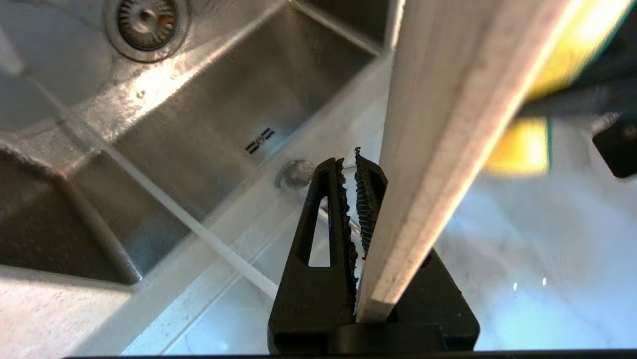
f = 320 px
Question: What's the camera depth reading for the point at 269,79?
Answer: Approximately 52.2cm

Question: Quick one: the point at 520,213 or the point at 50,88, which is farther out from the camera?
Answer: The point at 520,213

Question: is the point at 512,213 nearer to camera compared to the point at 25,171
Answer: No

